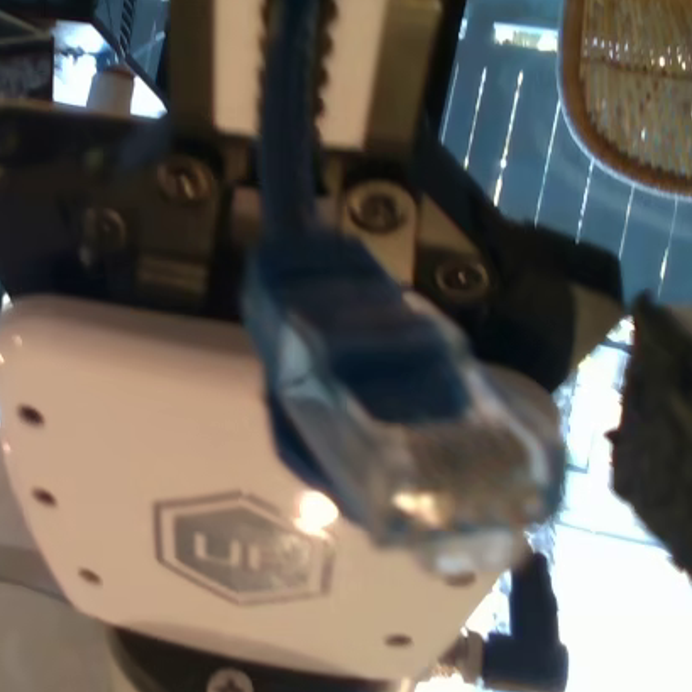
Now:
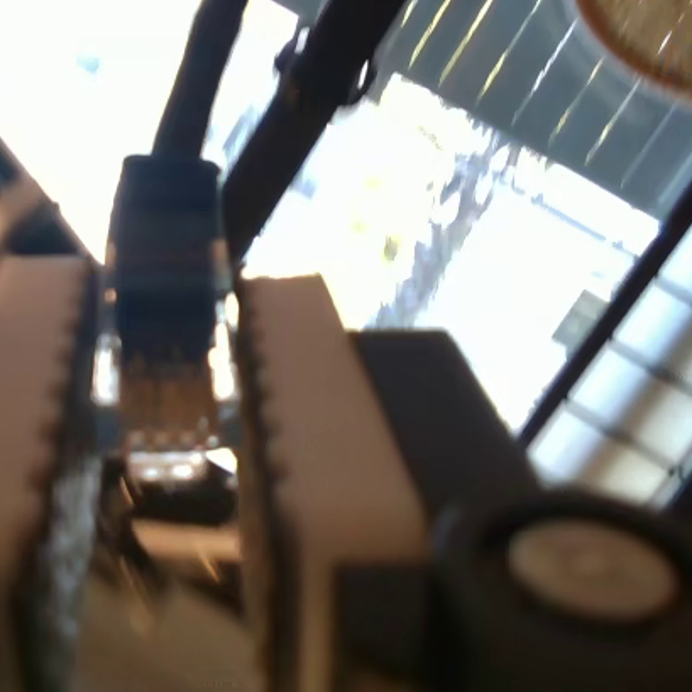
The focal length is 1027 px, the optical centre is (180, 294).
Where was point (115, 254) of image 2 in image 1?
moved
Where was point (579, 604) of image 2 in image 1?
on the gripper
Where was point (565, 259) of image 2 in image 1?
hidden
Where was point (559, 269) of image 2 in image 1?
hidden
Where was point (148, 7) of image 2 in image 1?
hidden
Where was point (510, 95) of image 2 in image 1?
hidden
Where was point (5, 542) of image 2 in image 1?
on the gripper
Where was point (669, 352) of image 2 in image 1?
out of view
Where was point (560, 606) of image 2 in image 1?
on the gripper
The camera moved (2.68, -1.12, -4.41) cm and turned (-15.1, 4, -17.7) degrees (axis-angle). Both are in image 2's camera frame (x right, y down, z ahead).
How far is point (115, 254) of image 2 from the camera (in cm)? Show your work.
Match in image 1: it moved, so can't triangulate
Estimated depth ≈ 13.0 cm
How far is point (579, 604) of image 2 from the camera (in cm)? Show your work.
Match in image 1: it moves with the camera, so can't triangulate
Estimated depth ≈ 7.2 cm
